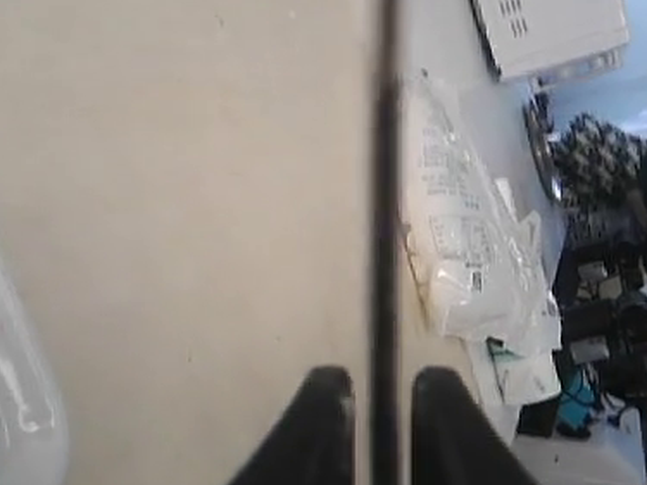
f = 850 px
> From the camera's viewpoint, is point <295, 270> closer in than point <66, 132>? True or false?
False.
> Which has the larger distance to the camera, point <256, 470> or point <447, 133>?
Point <447, 133>.
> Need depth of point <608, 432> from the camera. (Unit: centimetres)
About 157.2 cm.
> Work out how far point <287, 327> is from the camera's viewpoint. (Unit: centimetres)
About 50.0 cm.
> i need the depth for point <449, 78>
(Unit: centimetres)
About 111.8 cm.
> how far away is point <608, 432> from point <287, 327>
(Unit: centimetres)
About 124.2 cm.
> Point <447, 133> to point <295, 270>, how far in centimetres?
About 31.6 cm.
